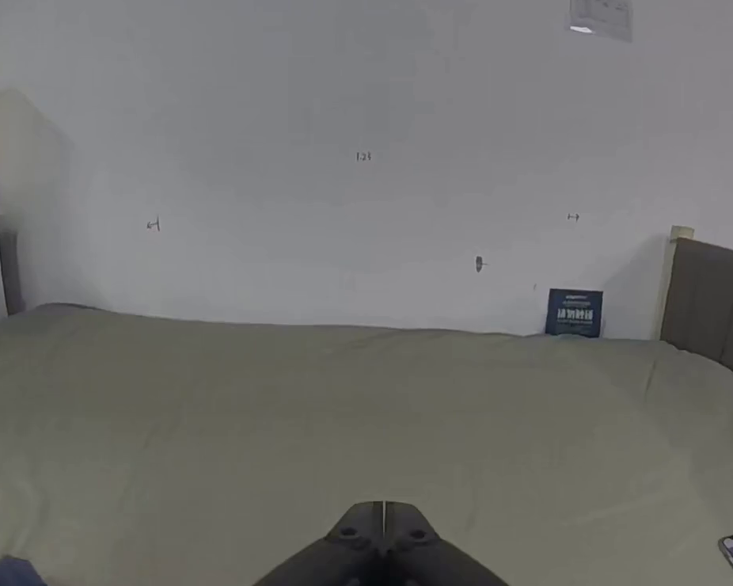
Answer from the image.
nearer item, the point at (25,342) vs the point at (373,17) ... The point at (25,342).
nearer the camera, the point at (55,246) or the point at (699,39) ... The point at (699,39).
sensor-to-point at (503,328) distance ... 50.3 in.
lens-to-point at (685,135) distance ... 43.6 in.
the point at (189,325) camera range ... 46.8 in.
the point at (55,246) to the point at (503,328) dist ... 59.0 in.
